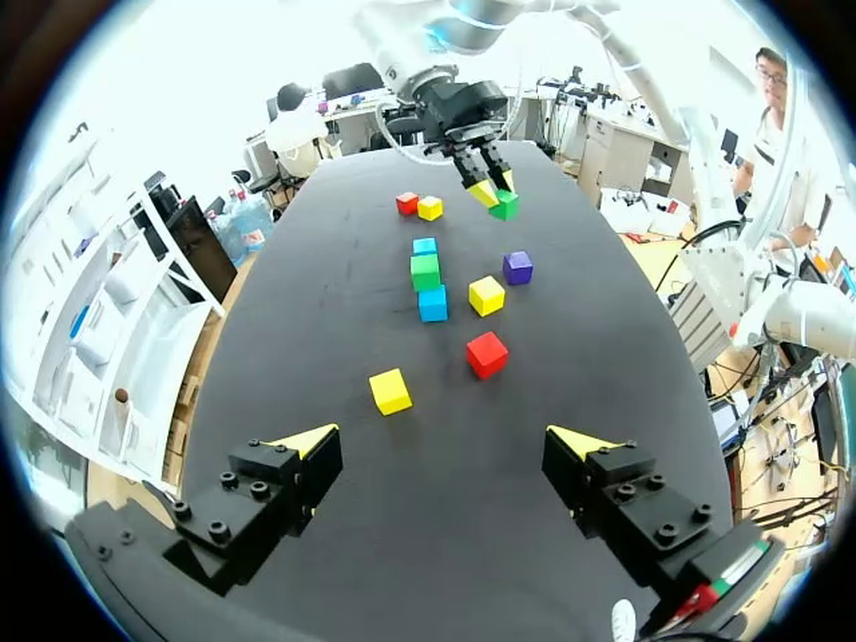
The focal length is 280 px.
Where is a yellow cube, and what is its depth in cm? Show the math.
Location: (391, 391)
Opposite edges: (383, 373), (396, 413)
Size in pixels = sqrt((396 - 383)**2 + (413 - 373)**2) = 42 px
Actual size ~ 4.0 cm
Distance from the camera = focal length * actual size / size in pixels = 280 * 4.0 / 42 = 26.7 cm
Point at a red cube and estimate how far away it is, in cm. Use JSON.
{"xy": [487, 352], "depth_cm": 26.9}
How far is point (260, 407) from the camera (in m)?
0.272
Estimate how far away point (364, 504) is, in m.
0.212
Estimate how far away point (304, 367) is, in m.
0.303
